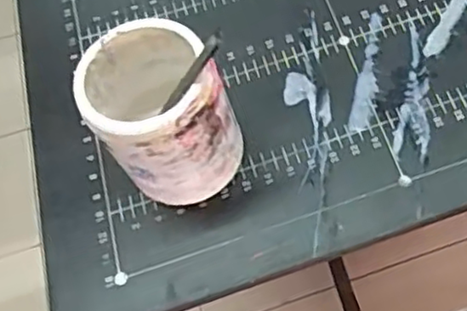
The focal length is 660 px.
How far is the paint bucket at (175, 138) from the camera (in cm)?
53.2
